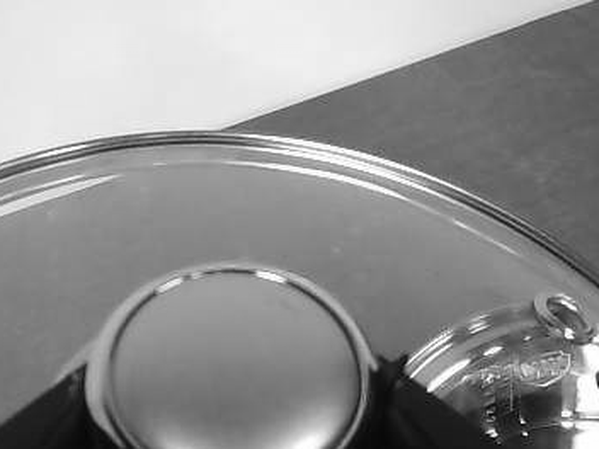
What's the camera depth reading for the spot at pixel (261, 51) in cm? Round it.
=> 78
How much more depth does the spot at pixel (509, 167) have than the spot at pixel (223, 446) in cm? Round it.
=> 59
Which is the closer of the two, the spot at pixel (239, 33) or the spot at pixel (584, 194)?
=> spot at pixel (584, 194)
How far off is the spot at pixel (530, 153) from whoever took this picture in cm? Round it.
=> 70
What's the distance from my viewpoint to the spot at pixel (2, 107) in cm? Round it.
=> 71
